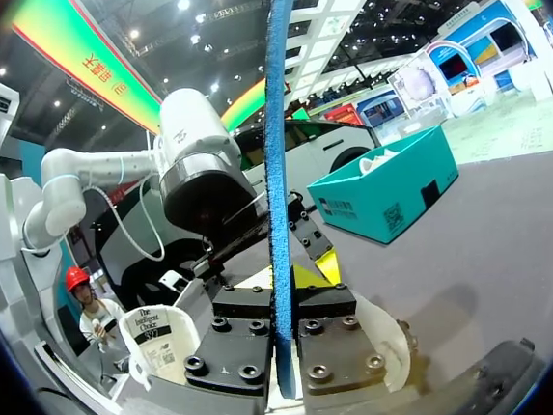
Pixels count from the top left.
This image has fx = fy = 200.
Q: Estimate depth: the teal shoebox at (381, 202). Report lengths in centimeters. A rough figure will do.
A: Somewhere near 33 centimeters.
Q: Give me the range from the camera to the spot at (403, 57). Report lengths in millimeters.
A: It's about 5303 millimeters away.
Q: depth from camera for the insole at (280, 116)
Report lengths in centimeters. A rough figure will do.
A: Approximately 7 centimeters.
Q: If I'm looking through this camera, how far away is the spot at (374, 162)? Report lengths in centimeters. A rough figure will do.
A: I'd say 55 centimeters.
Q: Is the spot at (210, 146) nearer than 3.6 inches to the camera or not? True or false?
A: false
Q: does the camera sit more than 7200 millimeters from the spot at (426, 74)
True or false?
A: false
